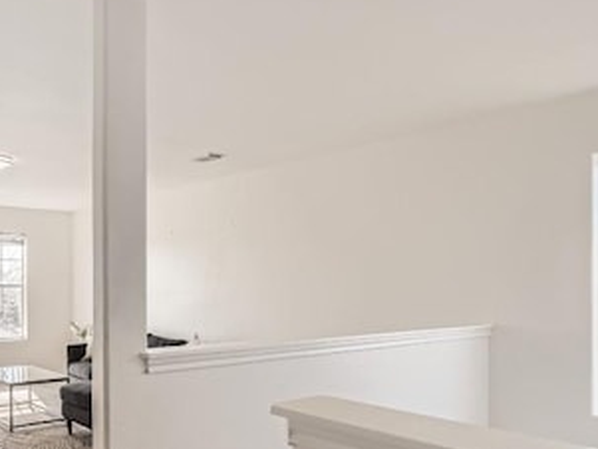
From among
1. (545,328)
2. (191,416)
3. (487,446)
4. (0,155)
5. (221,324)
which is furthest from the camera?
(221,324)

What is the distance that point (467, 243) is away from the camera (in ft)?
13.8

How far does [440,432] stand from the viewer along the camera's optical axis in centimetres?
104

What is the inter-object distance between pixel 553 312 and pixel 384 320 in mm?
1215

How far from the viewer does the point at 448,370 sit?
362 cm

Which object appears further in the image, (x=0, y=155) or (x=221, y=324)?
(x=221, y=324)

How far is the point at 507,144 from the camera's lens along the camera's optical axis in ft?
13.5

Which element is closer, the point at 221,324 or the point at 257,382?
the point at 257,382

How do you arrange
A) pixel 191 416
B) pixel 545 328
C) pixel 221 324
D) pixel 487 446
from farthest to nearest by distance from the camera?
1. pixel 221 324
2. pixel 545 328
3. pixel 191 416
4. pixel 487 446

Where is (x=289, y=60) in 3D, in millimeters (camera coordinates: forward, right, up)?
(3089, -76, 813)

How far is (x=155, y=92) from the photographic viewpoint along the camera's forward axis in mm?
3417

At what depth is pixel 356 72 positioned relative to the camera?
10.9 feet

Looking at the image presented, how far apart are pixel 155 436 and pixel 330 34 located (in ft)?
6.30

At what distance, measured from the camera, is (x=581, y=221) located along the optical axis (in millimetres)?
3728

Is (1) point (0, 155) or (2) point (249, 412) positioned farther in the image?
(1) point (0, 155)

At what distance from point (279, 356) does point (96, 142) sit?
3.83ft

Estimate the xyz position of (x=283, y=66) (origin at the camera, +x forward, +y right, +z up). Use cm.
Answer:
(317, -11, 81)

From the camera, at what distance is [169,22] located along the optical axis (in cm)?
256

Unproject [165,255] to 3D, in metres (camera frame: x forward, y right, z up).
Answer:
(6.72, -1.60, -0.37)

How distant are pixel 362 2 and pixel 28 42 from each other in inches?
58.1

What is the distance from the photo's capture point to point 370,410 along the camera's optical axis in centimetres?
121

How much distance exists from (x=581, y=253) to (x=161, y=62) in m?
2.63

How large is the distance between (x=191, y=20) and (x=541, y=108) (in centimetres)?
241
